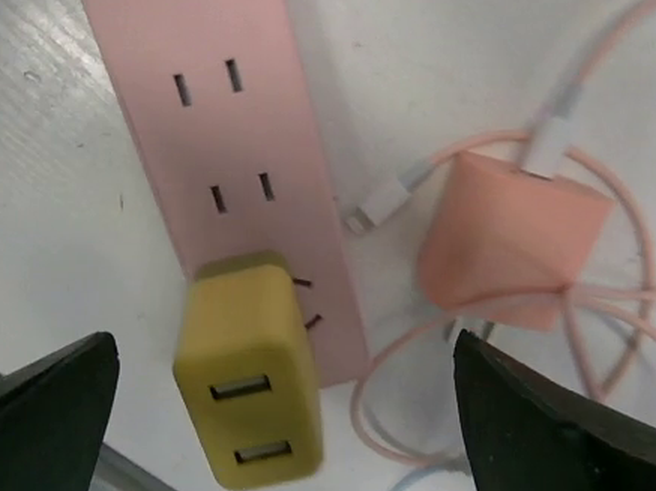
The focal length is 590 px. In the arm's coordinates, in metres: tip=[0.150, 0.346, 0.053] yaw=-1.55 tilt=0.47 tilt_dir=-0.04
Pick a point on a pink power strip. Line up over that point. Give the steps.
Pink power strip: at (182, 0)
Spot straight below the gripper: (282, 349)
Error right in the image ≈ -0.020 m
Error up in the image ≈ 0.080 m
Image right, in the arm's axes = (cos(yaw), sin(yaw)) = (cos(-1.55), sin(-1.55)) = (0.021, -1.000)
Image up, in the arm's axes = (-sin(yaw), cos(yaw)) = (1.000, 0.021)
Move = error right * image right + error up * image up = -0.020 * (0.021, -1.000) + 0.080 * (1.000, 0.021) = (0.080, 0.022) m
New position = tip + move = (0.150, 0.346) + (0.080, 0.022) = (0.230, 0.368) m
Length of the move = sqrt(0.080^2 + 0.022^2) = 0.083 m
Lined up already (within 0.02 m)? 0.083 >= 0.02, so no
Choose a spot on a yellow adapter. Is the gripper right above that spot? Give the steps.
Yellow adapter: at (246, 376)
Spot straight below the gripper: (282, 349)
Error right in the image ≈ -0.007 m
Error up in the image ≈ 0.010 m (measured parallel to the ground, though from here the point appears below the landing spot)
Image right, in the arm's axes = (cos(yaw), sin(yaw)) = (cos(-1.55), sin(-1.55)) = (0.021, -1.000)
Image up, in the arm's axes = (-sin(yaw), cos(yaw)) = (1.000, 0.021)
Move = error right * image right + error up * image up = -0.007 * (0.021, -1.000) + 0.010 * (1.000, 0.021) = (0.010, 0.007) m
New position = tip + move = (0.150, 0.346) + (0.010, 0.007) = (0.160, 0.353) m
Length of the move = sqrt(0.010^2 + 0.007^2) = 0.012 m
Lined up (within 0.02 m)? 0.012 < 0.02, so yes
